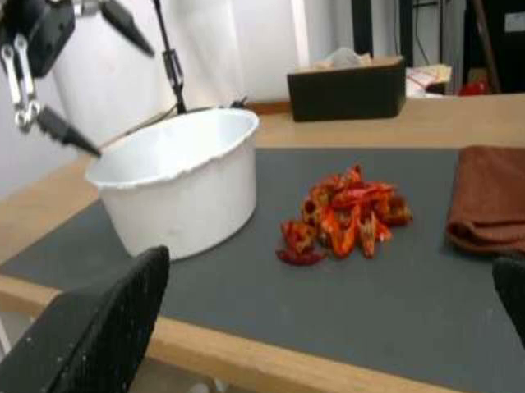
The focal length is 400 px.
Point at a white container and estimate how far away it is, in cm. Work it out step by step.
Pixel: (176, 183)
Opposite edges: (109, 215), (254, 157)
Apparent span = √((254 − 109)² + (215 − 157)²) = 156 px
Real span ≈ 18.9 cm
Distance from the camera = focal length × real span / apparent span = 400 × 18.9 / 156 = 48.5 cm
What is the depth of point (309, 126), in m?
0.841
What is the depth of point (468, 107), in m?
0.775
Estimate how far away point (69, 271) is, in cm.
53.2
